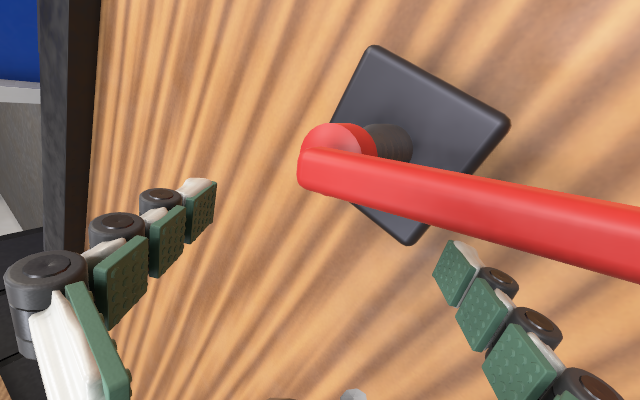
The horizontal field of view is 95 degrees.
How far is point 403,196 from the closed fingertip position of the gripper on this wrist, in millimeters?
59

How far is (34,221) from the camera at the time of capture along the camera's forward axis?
3862 mm

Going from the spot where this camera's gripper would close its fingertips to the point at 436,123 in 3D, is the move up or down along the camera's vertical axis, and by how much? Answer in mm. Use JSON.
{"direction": "up", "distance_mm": 64}

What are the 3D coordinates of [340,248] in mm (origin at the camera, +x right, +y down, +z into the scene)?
(23, 55, 332)

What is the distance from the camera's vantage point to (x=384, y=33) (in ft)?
0.851

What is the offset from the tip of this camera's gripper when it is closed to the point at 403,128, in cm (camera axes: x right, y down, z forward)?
(5.2, -6.4, 5.3)

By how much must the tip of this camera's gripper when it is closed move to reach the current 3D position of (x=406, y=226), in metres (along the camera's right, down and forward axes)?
(0.058, 0.004, 0.066)

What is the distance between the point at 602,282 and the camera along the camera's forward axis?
0.213 m

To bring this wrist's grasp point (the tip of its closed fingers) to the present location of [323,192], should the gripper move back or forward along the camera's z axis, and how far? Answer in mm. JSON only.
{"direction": "back", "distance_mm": 33}

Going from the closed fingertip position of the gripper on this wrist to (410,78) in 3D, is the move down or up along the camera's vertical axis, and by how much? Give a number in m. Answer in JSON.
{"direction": "up", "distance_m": 0.094}

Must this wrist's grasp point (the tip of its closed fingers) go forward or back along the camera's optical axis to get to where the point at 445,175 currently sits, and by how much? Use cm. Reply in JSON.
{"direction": "back", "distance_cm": 5.6}

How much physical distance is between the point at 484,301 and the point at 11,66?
129.7 centimetres

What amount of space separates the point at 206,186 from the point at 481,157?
6.28 inches

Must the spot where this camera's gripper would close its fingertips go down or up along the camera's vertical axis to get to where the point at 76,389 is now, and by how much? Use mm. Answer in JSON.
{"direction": "down", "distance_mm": 20}

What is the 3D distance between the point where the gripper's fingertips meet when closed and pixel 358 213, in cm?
16.5

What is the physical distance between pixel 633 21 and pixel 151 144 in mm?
573

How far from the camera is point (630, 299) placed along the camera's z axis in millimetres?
207

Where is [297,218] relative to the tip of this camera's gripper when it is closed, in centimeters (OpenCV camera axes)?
(-3.2, 0.7, 20.8)

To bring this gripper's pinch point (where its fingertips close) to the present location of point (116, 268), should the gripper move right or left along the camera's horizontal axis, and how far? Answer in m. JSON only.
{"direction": "left", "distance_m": 0.059}

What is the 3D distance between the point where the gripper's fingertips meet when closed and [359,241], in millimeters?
174
